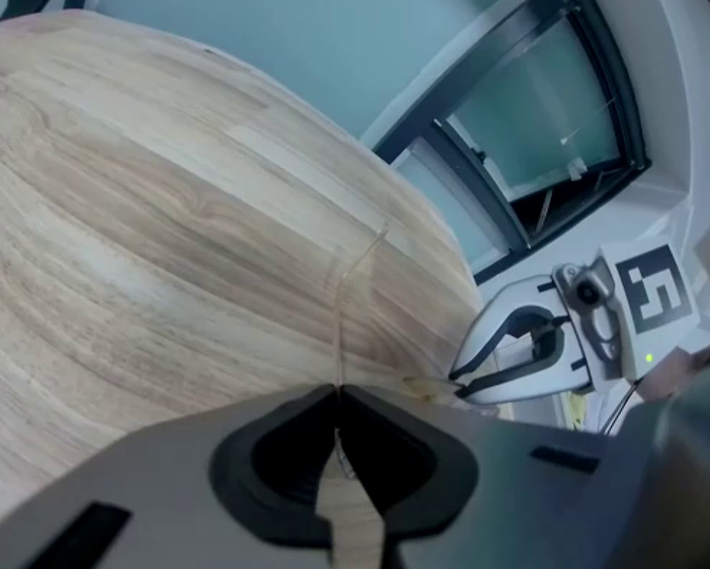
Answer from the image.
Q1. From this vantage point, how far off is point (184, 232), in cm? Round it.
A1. 10 centimetres

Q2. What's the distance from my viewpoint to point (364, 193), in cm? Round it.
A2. 29 centimetres

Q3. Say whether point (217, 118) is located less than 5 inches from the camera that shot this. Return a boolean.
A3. false

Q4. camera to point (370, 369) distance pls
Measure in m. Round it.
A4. 0.14 metres

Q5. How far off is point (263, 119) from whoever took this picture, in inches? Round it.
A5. 9 inches

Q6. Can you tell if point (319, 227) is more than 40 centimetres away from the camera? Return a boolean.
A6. false

